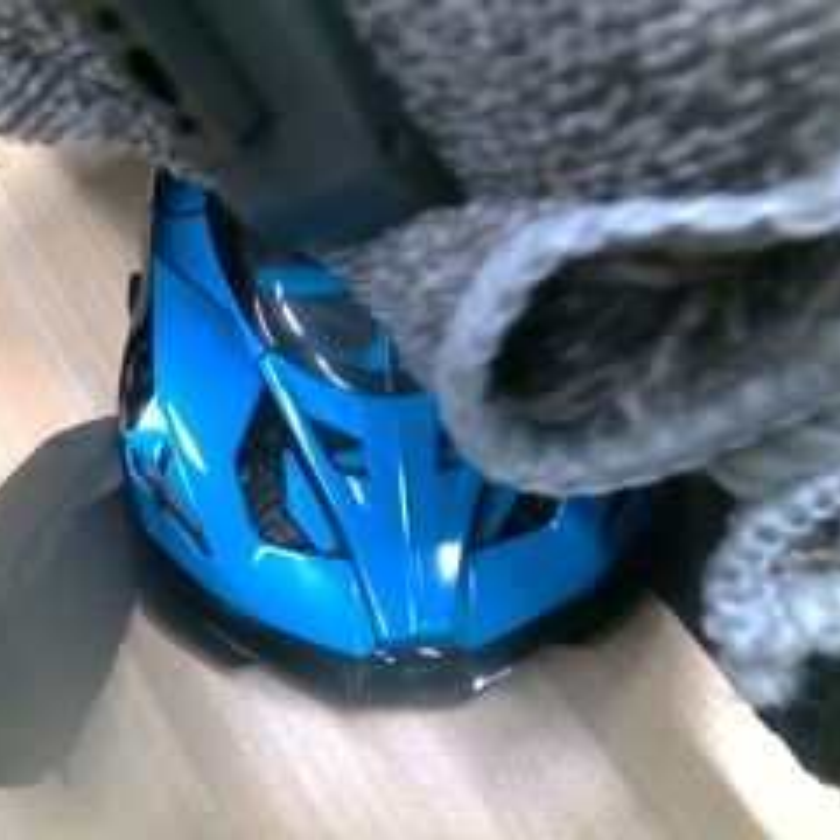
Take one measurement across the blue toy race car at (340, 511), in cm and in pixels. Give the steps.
Actual size ~ 5.1 cm
Opposite edges: (124, 364), (535, 643)
Size in the image = sqrt((535 - 124)**2 + (643 - 364)**2) = 497 px
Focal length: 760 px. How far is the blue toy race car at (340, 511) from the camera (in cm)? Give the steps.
Distance from the camera = focal length * actual size / size in the image = 760 * 5.1 / 497 = 7.8 cm
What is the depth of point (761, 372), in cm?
5.6
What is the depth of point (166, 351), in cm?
8.0
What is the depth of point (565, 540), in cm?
7.4
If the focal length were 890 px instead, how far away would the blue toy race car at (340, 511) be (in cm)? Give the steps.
Distance from the camera = focal length * actual size / size in the image = 890 * 5.1 / 497 = 9.1 cm
